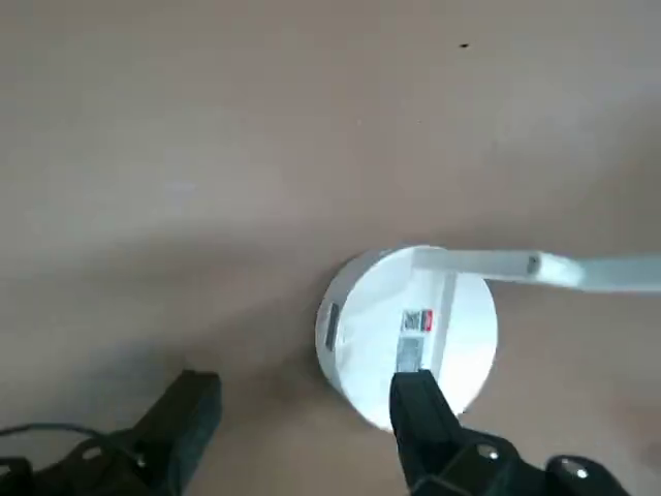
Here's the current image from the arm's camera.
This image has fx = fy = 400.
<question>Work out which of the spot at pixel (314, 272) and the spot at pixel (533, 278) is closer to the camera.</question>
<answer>The spot at pixel (533, 278).</answer>
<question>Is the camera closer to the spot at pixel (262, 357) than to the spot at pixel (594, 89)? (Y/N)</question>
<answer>Y.</answer>
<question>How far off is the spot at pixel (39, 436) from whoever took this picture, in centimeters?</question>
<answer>21.0 cm.</answer>
